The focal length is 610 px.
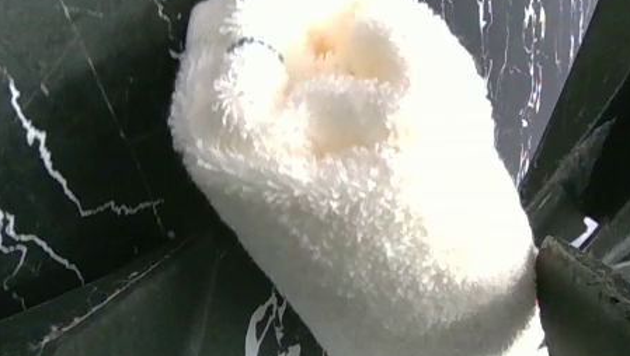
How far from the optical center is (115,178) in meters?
0.130

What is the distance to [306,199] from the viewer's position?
113 millimetres

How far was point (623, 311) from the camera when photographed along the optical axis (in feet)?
0.308

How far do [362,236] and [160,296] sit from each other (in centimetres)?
4.2

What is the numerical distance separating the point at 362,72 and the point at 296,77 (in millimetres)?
13

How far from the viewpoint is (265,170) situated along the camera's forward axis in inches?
4.44

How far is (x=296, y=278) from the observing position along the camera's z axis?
127 millimetres

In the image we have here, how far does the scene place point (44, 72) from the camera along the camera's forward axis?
113mm

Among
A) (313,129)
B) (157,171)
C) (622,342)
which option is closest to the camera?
(622,342)

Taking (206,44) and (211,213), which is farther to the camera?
(211,213)

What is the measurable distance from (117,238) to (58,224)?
0.048 ft

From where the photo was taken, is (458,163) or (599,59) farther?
(599,59)

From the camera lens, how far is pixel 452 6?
0.868 ft

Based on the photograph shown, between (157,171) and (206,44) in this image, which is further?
(157,171)

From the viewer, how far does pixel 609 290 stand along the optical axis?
0.103 meters

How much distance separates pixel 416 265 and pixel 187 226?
60 millimetres

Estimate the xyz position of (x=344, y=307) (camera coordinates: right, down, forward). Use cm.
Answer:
(0.7, 2.8, 12.9)

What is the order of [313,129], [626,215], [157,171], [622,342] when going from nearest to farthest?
[622,342]
[313,129]
[157,171]
[626,215]

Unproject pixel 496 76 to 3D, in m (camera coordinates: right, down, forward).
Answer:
(0.102, -0.057, 0.332)

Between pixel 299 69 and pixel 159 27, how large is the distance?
3.4 cm

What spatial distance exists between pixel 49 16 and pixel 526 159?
1.242 feet

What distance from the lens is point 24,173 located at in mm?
114

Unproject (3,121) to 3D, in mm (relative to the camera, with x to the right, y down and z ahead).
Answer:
(-53, -10, 109)
